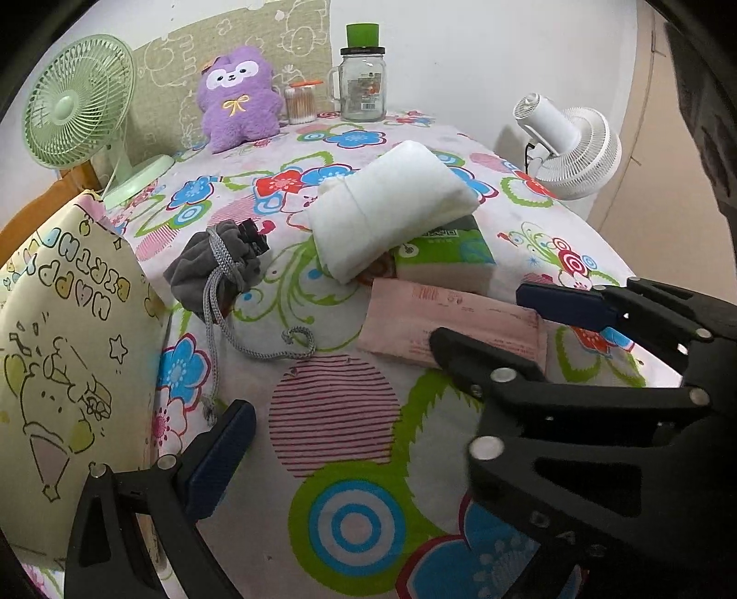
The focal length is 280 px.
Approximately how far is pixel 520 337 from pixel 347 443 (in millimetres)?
96

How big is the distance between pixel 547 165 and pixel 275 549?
2.641ft

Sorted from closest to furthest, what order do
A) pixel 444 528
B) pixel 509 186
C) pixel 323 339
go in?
pixel 444 528 < pixel 323 339 < pixel 509 186

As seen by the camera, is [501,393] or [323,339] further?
[323,339]

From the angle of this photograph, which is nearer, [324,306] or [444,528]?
[444,528]

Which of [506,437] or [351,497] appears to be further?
[351,497]

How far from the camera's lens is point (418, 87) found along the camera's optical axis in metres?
0.466

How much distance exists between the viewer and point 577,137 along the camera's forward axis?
427 millimetres

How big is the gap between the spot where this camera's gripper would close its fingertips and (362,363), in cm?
1.6

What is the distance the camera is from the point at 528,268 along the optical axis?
16.9cm

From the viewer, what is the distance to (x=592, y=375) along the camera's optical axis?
119 millimetres

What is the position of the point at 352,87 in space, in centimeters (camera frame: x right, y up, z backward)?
(-3.1, 38.4, -34.6)

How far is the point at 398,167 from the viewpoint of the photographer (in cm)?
14.4

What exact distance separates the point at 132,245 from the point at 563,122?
2.661 ft

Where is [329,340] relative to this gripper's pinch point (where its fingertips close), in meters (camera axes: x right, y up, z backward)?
(-0.021, 0.026, -0.008)

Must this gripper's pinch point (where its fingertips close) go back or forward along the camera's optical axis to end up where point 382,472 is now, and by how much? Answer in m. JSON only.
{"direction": "back", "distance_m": 0.029}

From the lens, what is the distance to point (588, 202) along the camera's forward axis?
0.856 meters

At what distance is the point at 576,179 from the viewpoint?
0.452 m

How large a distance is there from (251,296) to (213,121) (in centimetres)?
38.6

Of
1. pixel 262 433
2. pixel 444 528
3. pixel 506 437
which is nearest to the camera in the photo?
pixel 506 437

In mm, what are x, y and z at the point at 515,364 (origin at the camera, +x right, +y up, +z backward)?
(43, -13, -77)

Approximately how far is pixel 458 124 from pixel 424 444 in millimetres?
738

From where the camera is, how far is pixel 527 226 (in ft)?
0.661

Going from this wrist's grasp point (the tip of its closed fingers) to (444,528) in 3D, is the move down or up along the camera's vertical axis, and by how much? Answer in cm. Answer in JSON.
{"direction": "down", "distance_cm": 4.5}

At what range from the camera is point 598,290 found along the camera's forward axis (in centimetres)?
10.1

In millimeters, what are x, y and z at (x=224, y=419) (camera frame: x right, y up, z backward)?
(-54, -36, -91)

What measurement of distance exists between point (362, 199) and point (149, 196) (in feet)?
1.174
